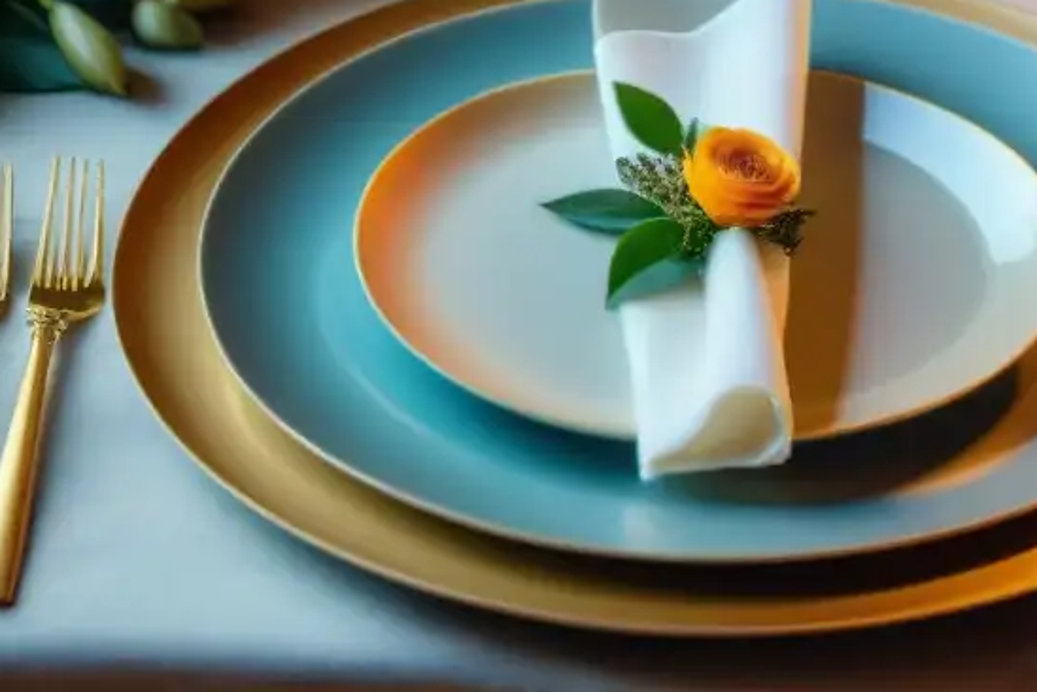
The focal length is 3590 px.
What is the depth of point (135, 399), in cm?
99.9
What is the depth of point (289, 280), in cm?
101.8
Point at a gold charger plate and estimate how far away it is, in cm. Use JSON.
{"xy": [769, 590], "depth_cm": 92.1}
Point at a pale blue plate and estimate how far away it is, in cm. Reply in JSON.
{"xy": [828, 488], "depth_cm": 94.4}
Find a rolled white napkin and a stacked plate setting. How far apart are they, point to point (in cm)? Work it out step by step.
Rolled white napkin: at (745, 275), depth ~ 97.2 cm
Stacked plate setting: at (917, 320), depth ~ 99.8 cm
Gap in the image plane ~ 5.1 cm
Depth gap = 99.8 - 97.2 = 2.6 cm
Distance = sqrt(gap in the image plane**2 + depth gap**2) = sqrt(5.1**2 + 2.6**2) = 5.7 cm
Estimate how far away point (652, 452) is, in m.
0.93
